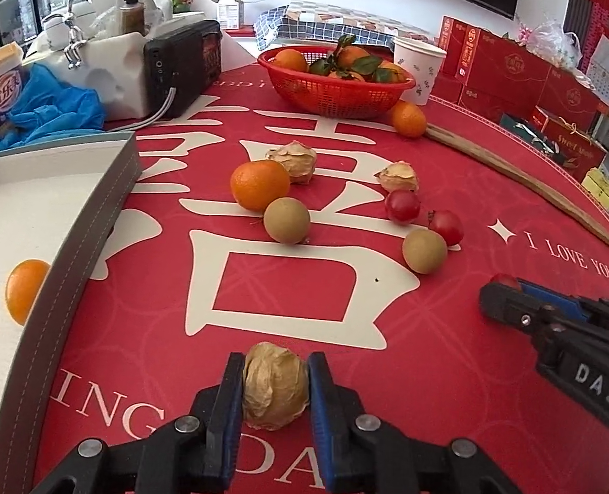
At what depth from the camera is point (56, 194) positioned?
0.197 meters

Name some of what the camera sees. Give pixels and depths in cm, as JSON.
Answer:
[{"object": "paper cup", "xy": [420, 69], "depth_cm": 34.8}, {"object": "grey tray", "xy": [89, 250], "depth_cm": 15.0}, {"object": "black radio", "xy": [184, 67], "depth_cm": 27.1}, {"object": "papery tan husk fruit", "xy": [275, 391], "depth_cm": 9.6}]

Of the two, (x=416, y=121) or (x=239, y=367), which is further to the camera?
(x=416, y=121)

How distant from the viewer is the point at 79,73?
23.6 cm

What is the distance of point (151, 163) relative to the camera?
234mm

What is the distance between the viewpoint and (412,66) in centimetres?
34.8

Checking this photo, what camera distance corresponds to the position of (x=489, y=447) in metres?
0.112

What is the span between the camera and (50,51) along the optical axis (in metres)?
0.221

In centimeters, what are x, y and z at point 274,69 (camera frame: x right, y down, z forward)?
(-2.5, -17.1, 27.5)

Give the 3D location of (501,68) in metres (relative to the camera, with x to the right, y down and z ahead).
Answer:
(0.863, -0.794, 1.049)

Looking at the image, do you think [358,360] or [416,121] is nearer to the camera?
[358,360]

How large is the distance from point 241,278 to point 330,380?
0.085 meters

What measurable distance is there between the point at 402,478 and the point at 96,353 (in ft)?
0.461

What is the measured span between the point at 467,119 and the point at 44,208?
1.640ft

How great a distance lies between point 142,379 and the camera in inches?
4.72

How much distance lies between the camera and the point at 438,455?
0.065 m

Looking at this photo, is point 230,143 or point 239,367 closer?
point 239,367

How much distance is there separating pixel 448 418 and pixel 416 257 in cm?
8.5
